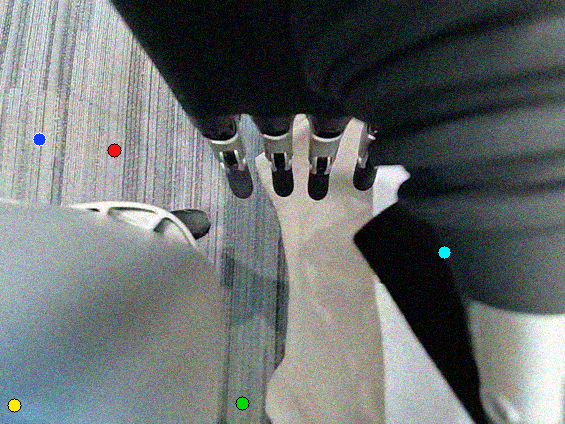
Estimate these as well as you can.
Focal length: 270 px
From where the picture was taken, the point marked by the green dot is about 21.4 in away.
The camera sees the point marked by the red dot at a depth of 21.1 in.
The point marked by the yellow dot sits 4.1 in from the camera.
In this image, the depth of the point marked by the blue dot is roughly 20.2 in.
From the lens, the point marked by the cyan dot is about 2.7 in away.
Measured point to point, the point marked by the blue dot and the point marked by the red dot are 5.3 in apart.
